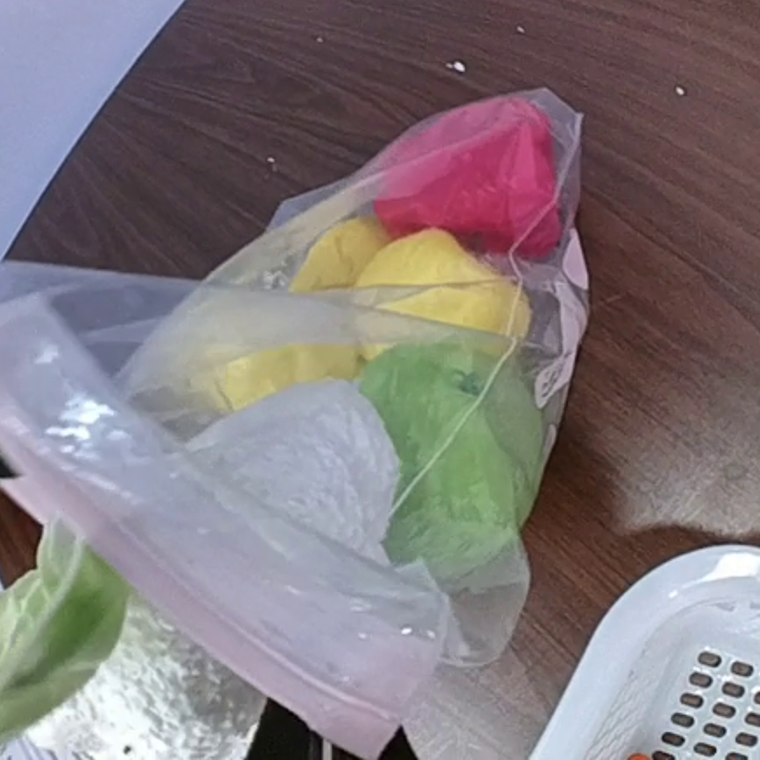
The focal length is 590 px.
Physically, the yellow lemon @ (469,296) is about 2.7 inches in length.
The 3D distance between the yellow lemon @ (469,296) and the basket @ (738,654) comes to 7.6 inches.
